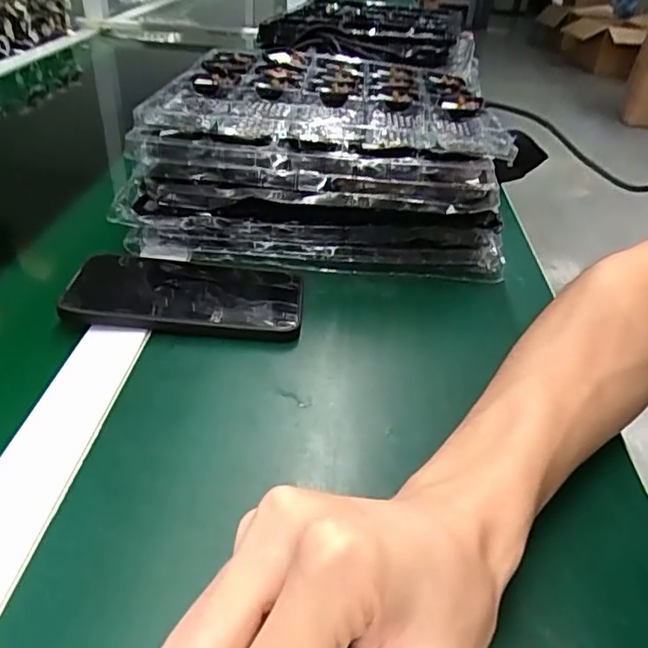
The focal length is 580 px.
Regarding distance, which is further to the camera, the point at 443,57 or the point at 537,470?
the point at 443,57

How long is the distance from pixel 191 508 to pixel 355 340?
0.170m

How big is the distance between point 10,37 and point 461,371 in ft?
3.826

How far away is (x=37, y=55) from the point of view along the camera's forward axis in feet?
3.794

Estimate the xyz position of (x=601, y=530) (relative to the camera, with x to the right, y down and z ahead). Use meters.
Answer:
(0.133, 0.099, 0.276)

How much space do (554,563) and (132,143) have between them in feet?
1.290

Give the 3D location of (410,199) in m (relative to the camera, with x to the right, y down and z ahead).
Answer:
(0.065, -0.094, 0.436)

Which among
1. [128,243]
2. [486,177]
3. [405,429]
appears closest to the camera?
[405,429]

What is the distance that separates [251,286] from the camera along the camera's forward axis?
481 mm

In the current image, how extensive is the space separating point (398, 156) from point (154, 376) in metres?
0.234

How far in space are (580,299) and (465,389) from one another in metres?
0.088

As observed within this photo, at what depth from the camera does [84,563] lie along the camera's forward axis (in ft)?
0.826

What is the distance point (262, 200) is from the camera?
0.439 meters

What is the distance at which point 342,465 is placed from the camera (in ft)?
1.018

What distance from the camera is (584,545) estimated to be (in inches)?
10.62

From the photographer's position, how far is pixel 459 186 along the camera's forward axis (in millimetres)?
431

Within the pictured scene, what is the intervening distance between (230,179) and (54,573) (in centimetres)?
29.2

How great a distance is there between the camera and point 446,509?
8.72 inches

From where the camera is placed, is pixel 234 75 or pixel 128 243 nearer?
pixel 128 243

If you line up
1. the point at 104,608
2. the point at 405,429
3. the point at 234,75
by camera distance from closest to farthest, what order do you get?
1. the point at 104,608
2. the point at 405,429
3. the point at 234,75

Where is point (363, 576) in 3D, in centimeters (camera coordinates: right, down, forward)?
(1.1, 7.2, 16.5)

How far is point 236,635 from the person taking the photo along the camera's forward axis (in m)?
0.168

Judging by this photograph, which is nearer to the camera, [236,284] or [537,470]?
[537,470]
